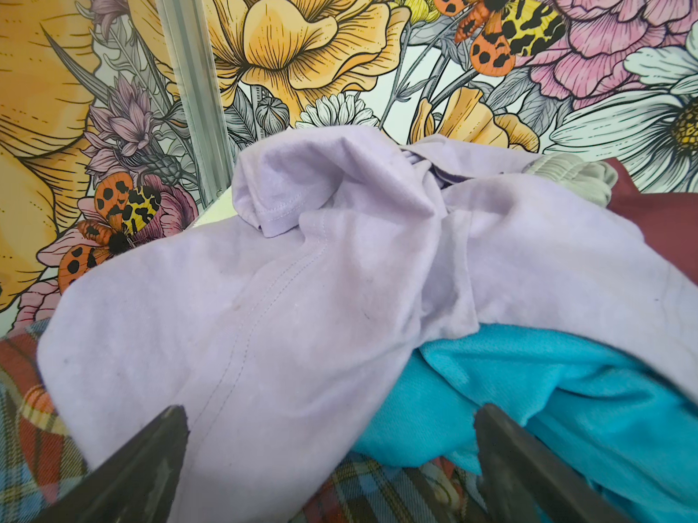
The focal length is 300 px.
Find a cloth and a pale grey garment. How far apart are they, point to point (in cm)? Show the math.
Cloth: at (585, 397), depth ≈ 11.9 cm
Pale grey garment: at (261, 320), depth ≈ 13.7 cm
Gap across the image ≈ 13.6 cm
Depth gap = 13.7 - 11.9 = 1.8 cm
Total distance = sqrt(gap across the image^2 + depth gap^2) = sqrt(13.6^2 + 1.8^2) = 13.7 cm
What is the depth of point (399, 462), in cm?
12.8
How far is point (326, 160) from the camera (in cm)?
16.9
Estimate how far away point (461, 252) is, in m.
0.14
